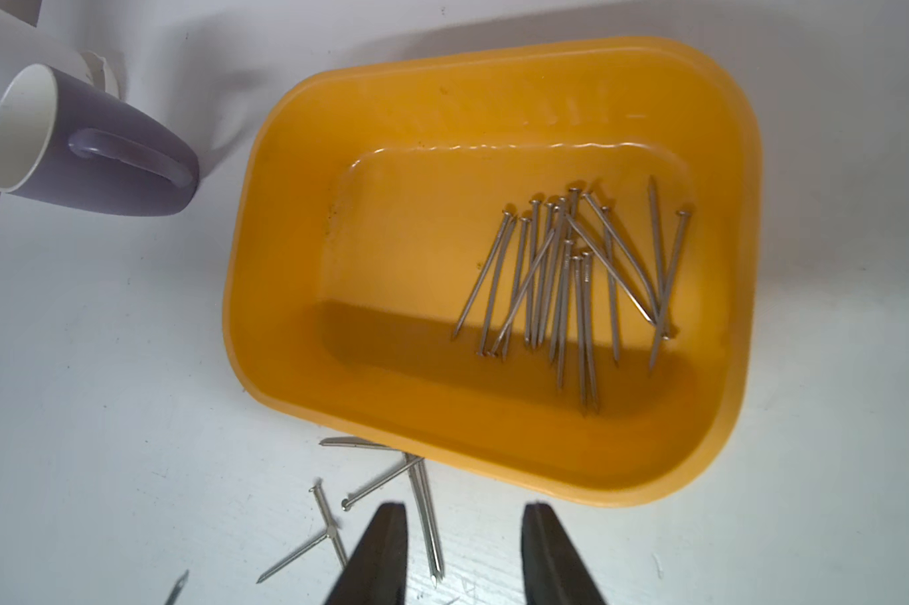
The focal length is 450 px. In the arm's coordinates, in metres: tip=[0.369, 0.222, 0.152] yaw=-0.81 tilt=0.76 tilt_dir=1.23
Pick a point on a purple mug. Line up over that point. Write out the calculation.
Purple mug: pixel (76, 149)
Where the gripper would land: (553, 453)
Gap right in the image ≈ -0.280 m
Gap up in the image ≈ 0.151 m
Image right, in the arm's axes = (cos(yaw), sin(yaw)) = (cos(-0.81), sin(-0.81)) = (0.689, -0.724)
Image up, in the arm's axes = (-sin(yaw), cos(yaw)) = (0.724, 0.689)
Move = gap right × image right + gap up × image up = -0.280 × (0.689, -0.724) + 0.151 × (0.724, 0.689) = (-0.084, 0.307) m
Target = tip + move = (0.369, 0.222) + (-0.084, 0.307) = (0.285, 0.529) m
Length of the move = √((-0.084)² + 0.307²) = 0.318 m
Lined up before the move (within 0.02 m)? 0.318 ≥ 0.02, so no
